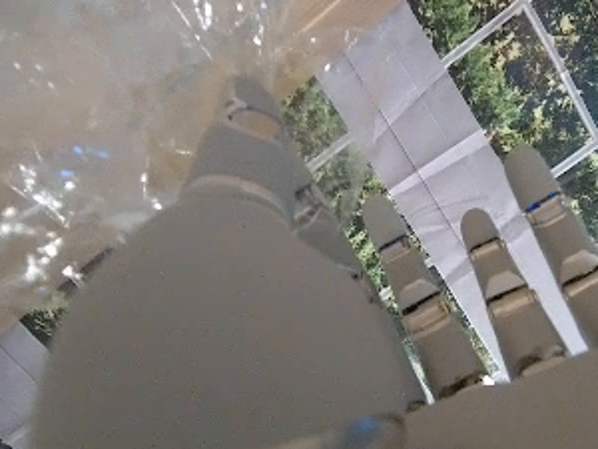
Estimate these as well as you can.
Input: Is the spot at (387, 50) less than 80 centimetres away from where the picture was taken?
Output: Yes
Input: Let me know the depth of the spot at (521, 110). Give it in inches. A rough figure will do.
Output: 22 inches.
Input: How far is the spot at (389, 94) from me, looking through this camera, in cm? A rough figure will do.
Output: Roughly 61 centimetres from the viewpoint.
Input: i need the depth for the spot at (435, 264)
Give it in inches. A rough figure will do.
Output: 24 inches, roughly.
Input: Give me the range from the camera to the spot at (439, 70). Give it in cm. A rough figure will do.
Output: Depth: 59 centimetres.
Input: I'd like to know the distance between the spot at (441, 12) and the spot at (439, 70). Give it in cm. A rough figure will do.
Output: My estimate is 7 centimetres.
